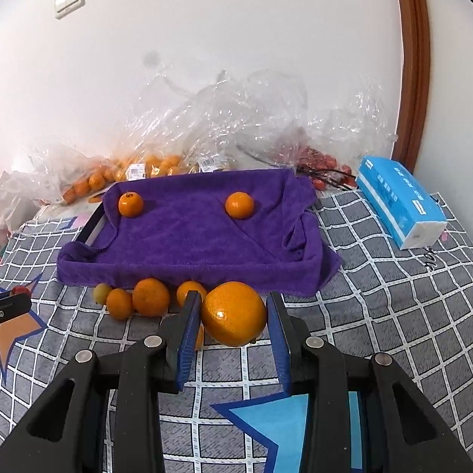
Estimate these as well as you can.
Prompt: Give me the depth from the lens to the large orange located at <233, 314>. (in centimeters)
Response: The depth of the large orange located at <233, 314> is 10 centimeters.

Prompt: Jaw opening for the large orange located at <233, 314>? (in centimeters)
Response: The estimated width of the large orange located at <233, 314> is 3 centimeters.

